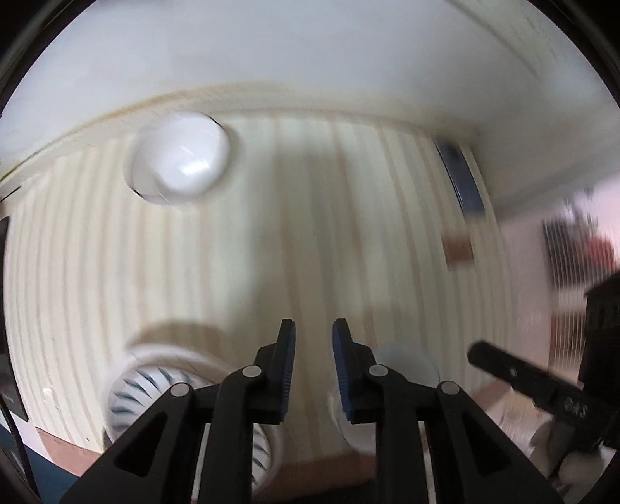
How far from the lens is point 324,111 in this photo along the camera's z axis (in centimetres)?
33.0

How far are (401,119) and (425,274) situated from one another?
0.297 m

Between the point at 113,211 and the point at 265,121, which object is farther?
the point at 265,121

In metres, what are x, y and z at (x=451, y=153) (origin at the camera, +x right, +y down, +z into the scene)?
(0.289, -0.225, 0.382)

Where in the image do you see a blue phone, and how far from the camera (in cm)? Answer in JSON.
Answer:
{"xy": [461, 178], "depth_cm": 37.5}

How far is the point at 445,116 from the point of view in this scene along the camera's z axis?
0.364 metres

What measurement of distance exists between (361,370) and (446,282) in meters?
0.323

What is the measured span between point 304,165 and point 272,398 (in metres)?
0.293

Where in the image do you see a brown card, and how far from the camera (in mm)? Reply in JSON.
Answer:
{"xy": [459, 252], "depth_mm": 342}

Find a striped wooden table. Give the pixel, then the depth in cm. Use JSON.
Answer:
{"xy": [310, 233], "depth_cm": 28.5}

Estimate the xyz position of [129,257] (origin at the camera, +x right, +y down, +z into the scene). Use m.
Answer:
(-0.219, -0.008, 0.223)

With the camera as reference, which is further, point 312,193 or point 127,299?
point 312,193

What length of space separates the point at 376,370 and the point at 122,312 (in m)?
0.284

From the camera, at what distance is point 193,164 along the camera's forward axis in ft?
0.861

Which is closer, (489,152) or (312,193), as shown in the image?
(312,193)

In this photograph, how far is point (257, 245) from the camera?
266 millimetres

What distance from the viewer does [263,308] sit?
0.838 feet

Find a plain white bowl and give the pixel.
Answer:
(412, 362)

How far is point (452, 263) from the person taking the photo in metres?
0.333

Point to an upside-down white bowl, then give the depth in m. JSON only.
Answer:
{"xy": [182, 159], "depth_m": 0.259}

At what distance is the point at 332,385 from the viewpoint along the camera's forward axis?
0.848ft

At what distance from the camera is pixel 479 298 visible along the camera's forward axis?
34.1 centimetres
